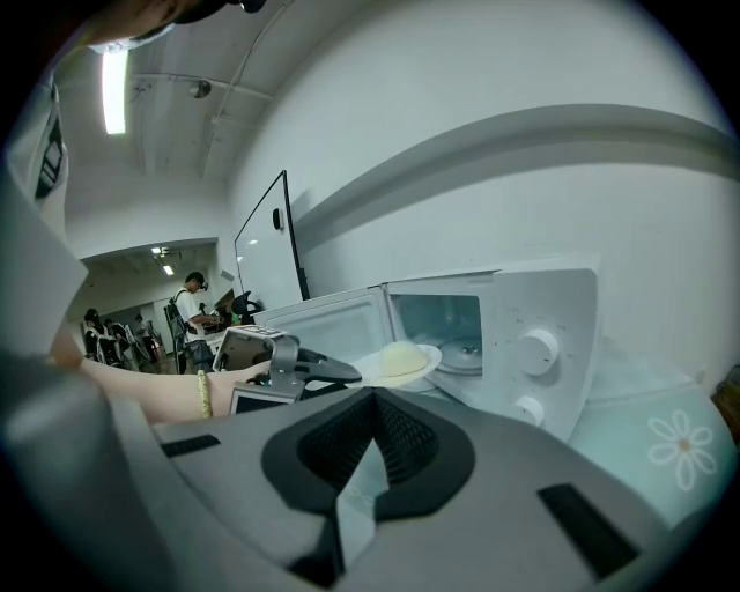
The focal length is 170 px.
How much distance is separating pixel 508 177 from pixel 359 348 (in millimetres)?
794

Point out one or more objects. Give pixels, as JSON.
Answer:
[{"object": "person", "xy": [191, 302]}]

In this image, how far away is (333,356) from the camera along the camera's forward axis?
460 millimetres

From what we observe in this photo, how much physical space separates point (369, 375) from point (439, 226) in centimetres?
65.0

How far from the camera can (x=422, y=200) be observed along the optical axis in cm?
68.5

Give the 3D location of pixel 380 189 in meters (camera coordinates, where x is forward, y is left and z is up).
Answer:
(0.783, -0.042, 0.544)

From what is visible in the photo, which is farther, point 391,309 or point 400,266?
point 400,266

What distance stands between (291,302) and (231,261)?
2.024 metres

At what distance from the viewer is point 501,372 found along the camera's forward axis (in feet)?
0.543

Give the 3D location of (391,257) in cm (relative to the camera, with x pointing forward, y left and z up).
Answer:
(83.0, -9.2, 20.1)

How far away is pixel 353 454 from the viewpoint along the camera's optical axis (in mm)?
78

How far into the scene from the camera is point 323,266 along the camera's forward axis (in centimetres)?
113.4

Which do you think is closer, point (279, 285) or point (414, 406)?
point (414, 406)

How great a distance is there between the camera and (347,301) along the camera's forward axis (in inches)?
17.61

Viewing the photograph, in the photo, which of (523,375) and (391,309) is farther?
(391,309)

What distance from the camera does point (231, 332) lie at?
0.185 m

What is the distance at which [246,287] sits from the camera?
1.423 meters

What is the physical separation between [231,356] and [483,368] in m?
0.353
